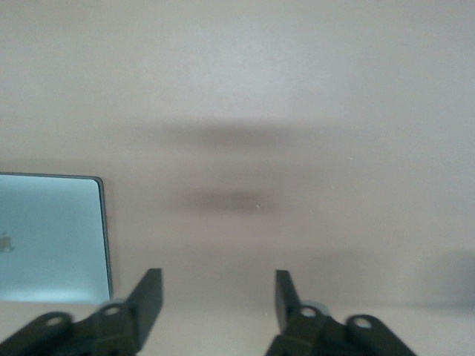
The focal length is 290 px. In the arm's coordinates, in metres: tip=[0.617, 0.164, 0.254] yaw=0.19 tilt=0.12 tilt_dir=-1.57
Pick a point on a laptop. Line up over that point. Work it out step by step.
Laptop: at (53, 236)
Spot straight below the gripper: (233, 178)
Gap right in the picture ≈ -0.274 m
Gap up in the picture ≈ -0.087 m
Picture right, in the arm's axes = (cos(yaw), sin(yaw)) = (cos(0.19), sin(0.19)) = (0.982, 0.189)
Picture up, in the arm's axes = (-sin(yaw), cos(yaw)) = (-0.189, 0.982)
Move = gap right * picture right + gap up * picture up = -0.274 * (0.982, 0.189) + (-0.087) * (-0.189, 0.982) = (-0.253, -0.137) m
Goal = tip + move = (0.617, 0.164) + (-0.253, -0.137) = (0.364, 0.027) m
Length of the move = sqrt((-0.253)^2 + (-0.137)^2) = 0.288 m
Lined up to begin with (within 0.02 m)? 0.288 >= 0.02, so no
